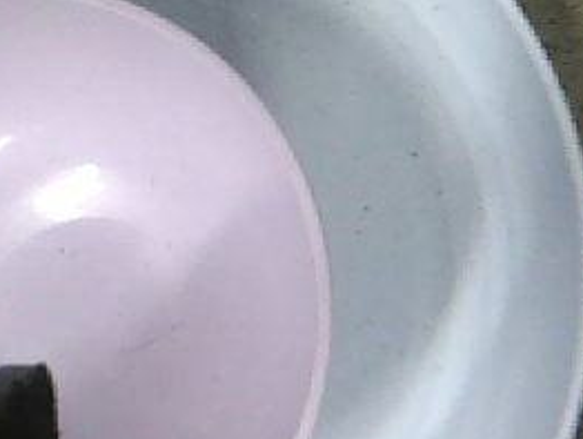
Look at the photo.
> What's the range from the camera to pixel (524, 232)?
0.238 meters or so.
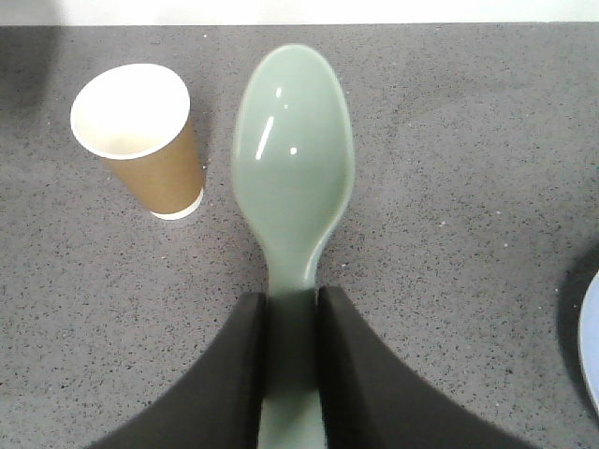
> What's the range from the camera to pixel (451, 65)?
0.536 meters or so.
